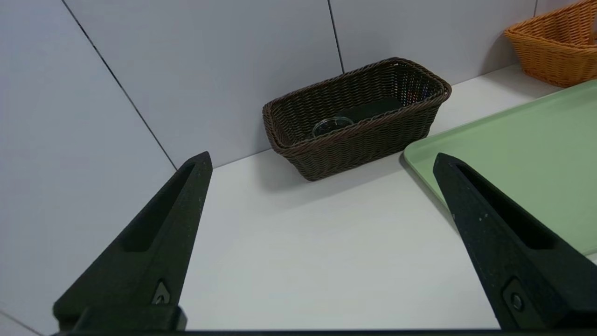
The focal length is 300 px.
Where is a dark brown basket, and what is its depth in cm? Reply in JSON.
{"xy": [328, 154], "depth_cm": 48.4}
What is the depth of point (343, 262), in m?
0.388
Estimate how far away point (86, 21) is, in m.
0.472
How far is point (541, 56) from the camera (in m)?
0.545
